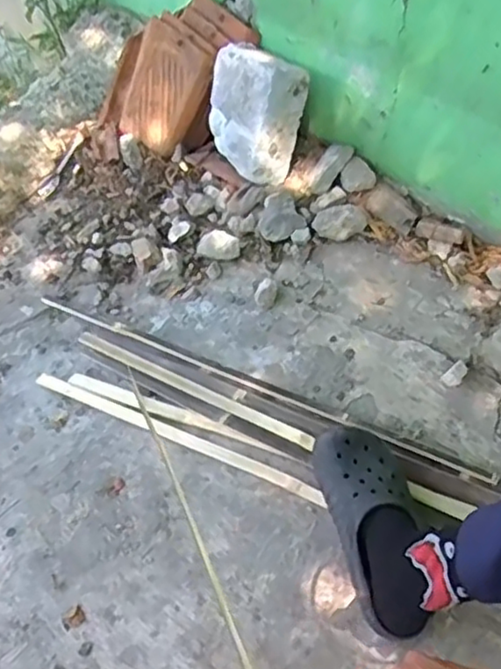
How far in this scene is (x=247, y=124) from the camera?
4.332 ft

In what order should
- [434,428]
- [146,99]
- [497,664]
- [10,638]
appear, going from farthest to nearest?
[146,99] > [434,428] > [10,638] > [497,664]

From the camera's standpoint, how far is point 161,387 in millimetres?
1132

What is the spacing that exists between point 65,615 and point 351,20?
3.614 feet

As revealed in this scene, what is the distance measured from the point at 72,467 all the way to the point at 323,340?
18.79 inches

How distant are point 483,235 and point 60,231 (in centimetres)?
88.8

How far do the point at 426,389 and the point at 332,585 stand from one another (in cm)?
36.2

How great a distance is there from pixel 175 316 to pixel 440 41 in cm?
66.9

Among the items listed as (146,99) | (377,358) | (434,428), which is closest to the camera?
(434,428)

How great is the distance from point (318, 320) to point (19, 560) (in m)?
0.629

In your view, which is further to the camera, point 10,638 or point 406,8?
point 406,8

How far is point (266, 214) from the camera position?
136.5 cm

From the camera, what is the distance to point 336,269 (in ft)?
4.222

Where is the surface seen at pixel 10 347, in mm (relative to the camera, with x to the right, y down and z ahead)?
(-448, 24, 1259)

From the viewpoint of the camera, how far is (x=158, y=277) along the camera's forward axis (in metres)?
1.318

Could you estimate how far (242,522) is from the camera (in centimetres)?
96.9

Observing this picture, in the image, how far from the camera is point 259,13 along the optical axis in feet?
4.574

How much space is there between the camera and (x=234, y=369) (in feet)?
3.777

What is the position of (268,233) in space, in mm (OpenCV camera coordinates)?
(38, -205, 1353)

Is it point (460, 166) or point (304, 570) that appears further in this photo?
point (460, 166)

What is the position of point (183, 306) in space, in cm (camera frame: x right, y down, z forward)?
(-12.8, -5.3, 128.2)

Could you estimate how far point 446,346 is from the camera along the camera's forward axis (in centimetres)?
114.9

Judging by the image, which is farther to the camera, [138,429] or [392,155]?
[392,155]
